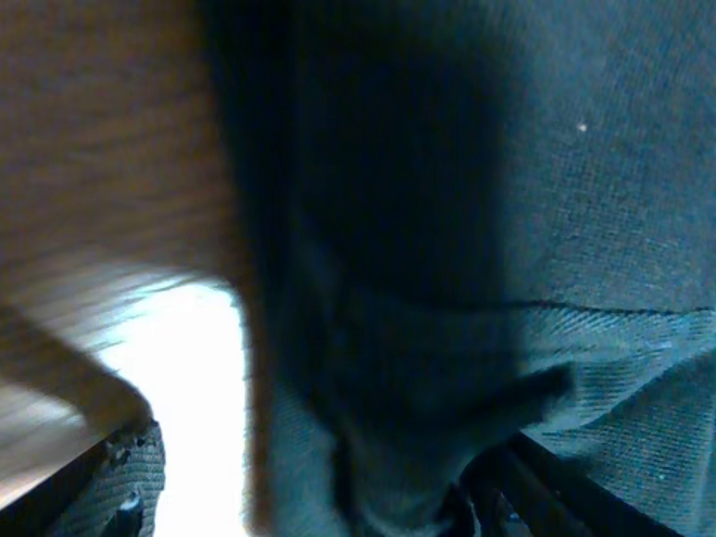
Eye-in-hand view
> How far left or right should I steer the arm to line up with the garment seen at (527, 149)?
32 millimetres right
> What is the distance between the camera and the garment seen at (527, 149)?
72 millimetres
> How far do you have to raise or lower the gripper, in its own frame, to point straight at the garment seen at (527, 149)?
57 millimetres up
